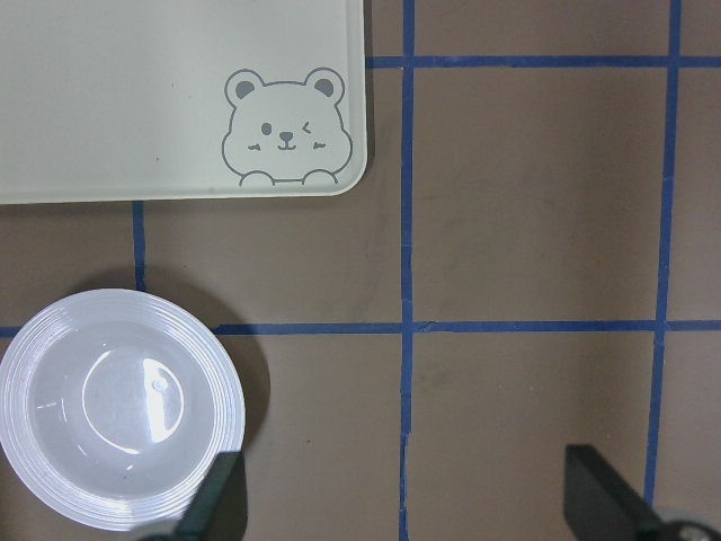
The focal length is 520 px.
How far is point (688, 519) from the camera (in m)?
0.508
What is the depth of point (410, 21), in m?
0.456
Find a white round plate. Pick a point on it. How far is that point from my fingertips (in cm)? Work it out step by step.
Where the fingertips would meet: at (402, 462), depth ≈ 16.0 cm
White round plate: at (121, 393), depth ≈ 48.2 cm
Ahead = object depth - fingertip depth = 48.2 - 16.0 = 32.2 cm
Right of the fingertips ≈ -23.9 cm
Down from the fingertips ≈ 5.8 cm
Distance = √(ahead² + right² + down²) = √(32.2² + (-23.9)² + 5.8²) = 40.5 cm
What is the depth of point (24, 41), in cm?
45.3
